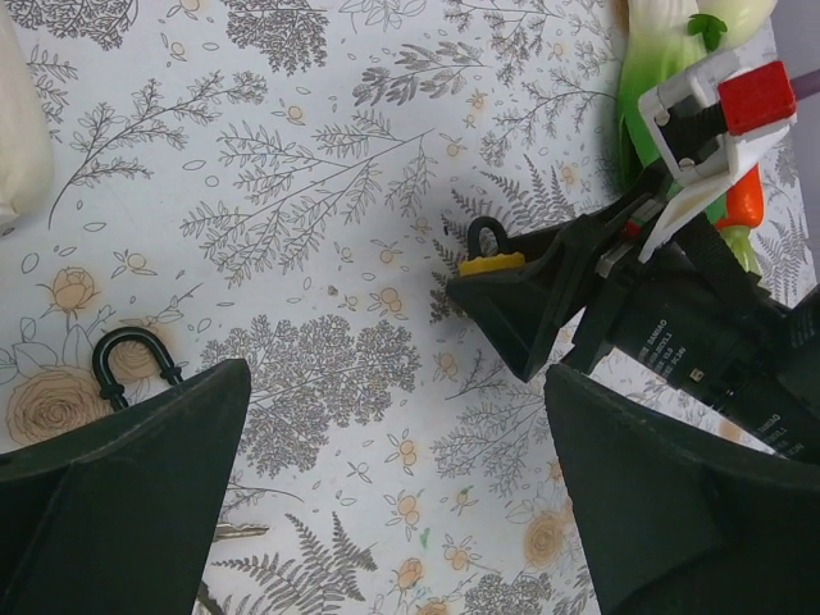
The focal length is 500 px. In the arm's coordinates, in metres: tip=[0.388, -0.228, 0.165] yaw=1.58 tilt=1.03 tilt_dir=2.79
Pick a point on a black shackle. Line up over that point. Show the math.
Black shackle: pixel (112, 391)
Where the gripper would land: (263, 357)
Gap right in the picture ~ -0.071 m
Gap up in the picture ~ -0.014 m
Picture right, in the arm's axes = (cos(yaw), sin(yaw)) = (cos(1.58), sin(1.58)) = (-0.009, 1.000)
Picture up, in the arm's axes = (-sin(yaw), cos(yaw)) = (-1.000, -0.009)
Move = gap right * picture right + gap up * picture up = -0.071 * (-0.009, 1.000) + (-0.014) * (-1.000, -0.009) = (0.015, -0.071) m
New position = tip + move = (0.388, -0.228) + (0.015, -0.071) = (0.403, -0.299) m
Distance to move = sqrt(0.015**2 + (-0.071)**2) = 0.073 m
Lined up before moving (within 0.02 m)? 0.073 >= 0.02, so no
